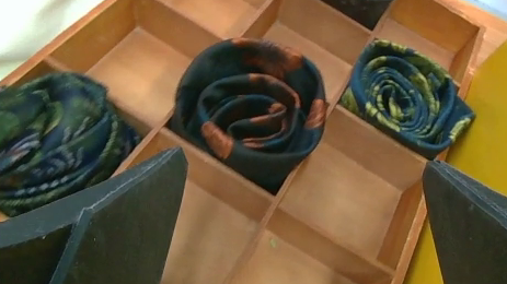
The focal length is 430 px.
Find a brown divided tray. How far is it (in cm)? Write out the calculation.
Pixel: (283, 282)
Edge pixels: (70, 28), (415, 241)
Apparent size = √((415 - 70)² + (241 - 28)²) = 405 px
Real size ≈ 26.0 cm
Distance from the camera = focal length · real size / apparent size = 430 · 26.0 / 405 = 27.6 cm
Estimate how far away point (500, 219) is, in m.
0.09
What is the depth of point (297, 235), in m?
0.27
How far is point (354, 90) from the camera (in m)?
0.30
